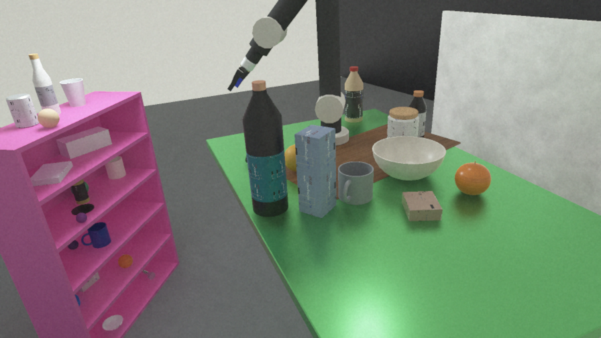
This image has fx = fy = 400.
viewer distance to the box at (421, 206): 0.9 metres.
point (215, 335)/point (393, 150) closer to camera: Point (393, 150).
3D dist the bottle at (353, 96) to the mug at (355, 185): 0.6 metres.
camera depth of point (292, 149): 1.1 metres.
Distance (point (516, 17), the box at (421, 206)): 0.8 metres.
